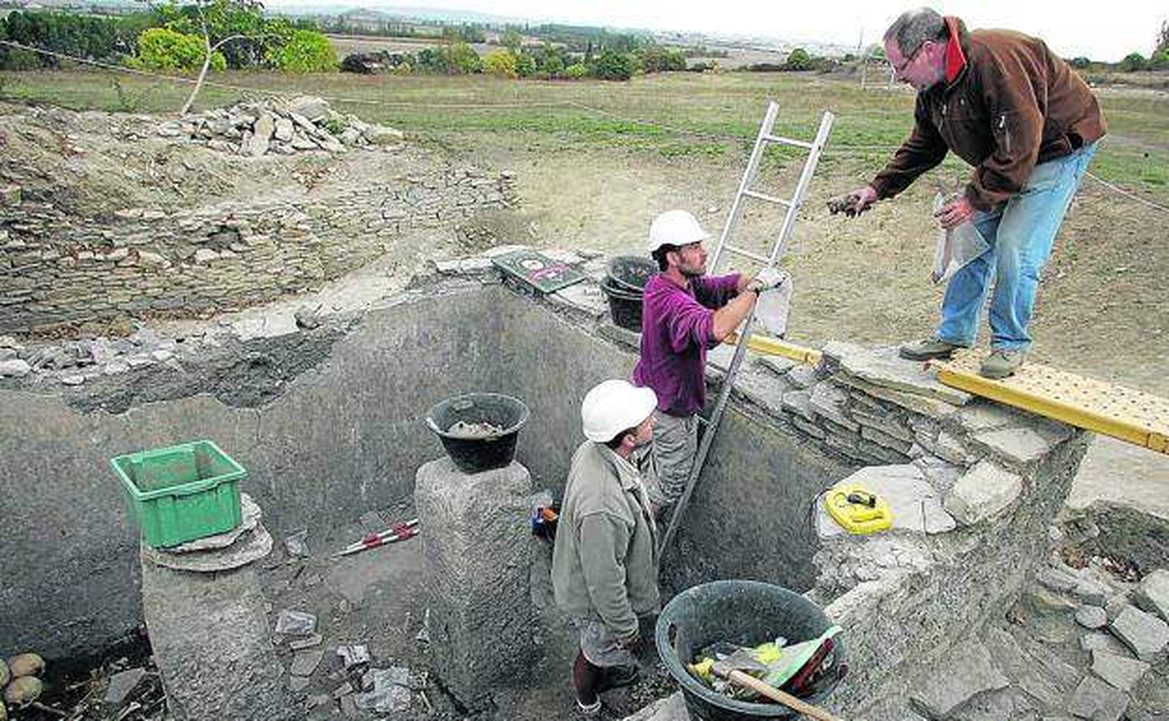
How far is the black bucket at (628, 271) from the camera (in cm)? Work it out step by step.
Opposite edges: (605, 270), (657, 270)
Real size ≈ 39.1 cm
Size in pixels = 657 - 605 = 52 px
Focal length ≈ 800 px
Depth = focal length × real size / size in pixels = 800 × 39.1 / 52 = 601.5 cm
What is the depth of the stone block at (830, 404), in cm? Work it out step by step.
Opposite edges: (808, 400), (858, 426)
Real size ≈ 31.3 cm
Size in pixels = √((858 - 808)² + (426 - 400)²) = 56 px
Depth = focal length × real size / size in pixels = 800 × 31.3 / 56 = 447.1 cm
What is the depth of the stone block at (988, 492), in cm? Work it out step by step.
Opposite edges: (957, 522), (1010, 471)
Real size ≈ 32.5 cm
Size in pixels = √((1010 - 957)² + (522 - 471)²) = 74 px
Depth = focal length × real size / size in pixels = 800 × 32.5 / 74 = 351.4 cm
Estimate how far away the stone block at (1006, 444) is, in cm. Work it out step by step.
Opposite edges: (976, 442), (1049, 443)
Real size ≈ 34.6 cm
Size in pixels = √((1049 - 976)² + (443 - 442)²) = 73 px
Depth = focal length × real size / size in pixels = 800 × 34.6 / 73 = 379.2 cm
